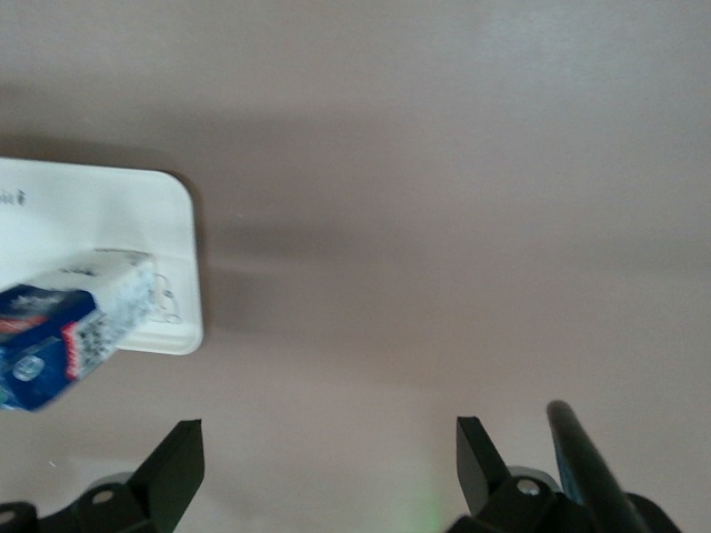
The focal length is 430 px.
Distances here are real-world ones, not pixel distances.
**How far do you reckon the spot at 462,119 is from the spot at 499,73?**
0.048 m

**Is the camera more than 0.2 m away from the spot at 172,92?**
Yes.

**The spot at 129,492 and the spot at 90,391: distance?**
0.550 m or so.

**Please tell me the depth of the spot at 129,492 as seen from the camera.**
Somewhere near 0.106 m.

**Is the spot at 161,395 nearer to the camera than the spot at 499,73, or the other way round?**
It looks like the spot at 499,73 is nearer.

